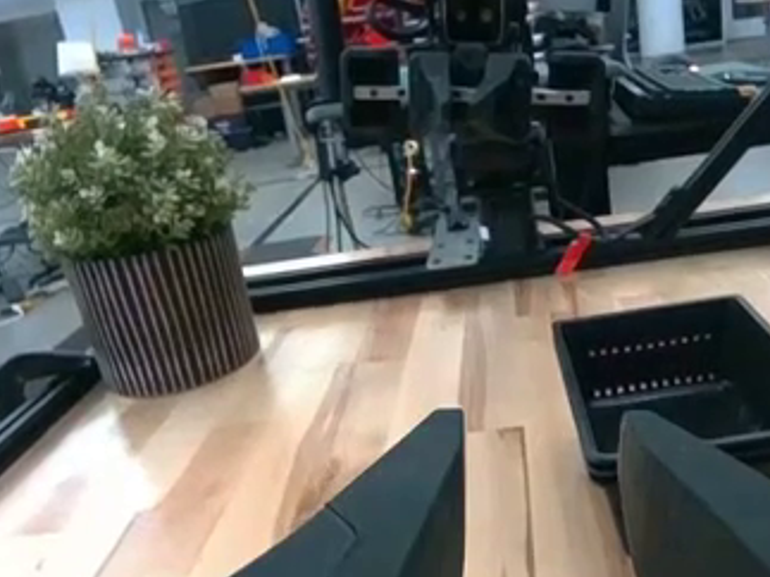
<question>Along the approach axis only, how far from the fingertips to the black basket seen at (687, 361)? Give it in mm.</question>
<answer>That'd be 315 mm.</answer>
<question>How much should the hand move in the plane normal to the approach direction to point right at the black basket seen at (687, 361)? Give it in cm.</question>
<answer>In the gripper's frame, pointing the fingers straight at the black basket seen at (687, 361) calls for a shift of 11.3 cm right and 12.7 cm down.</answer>
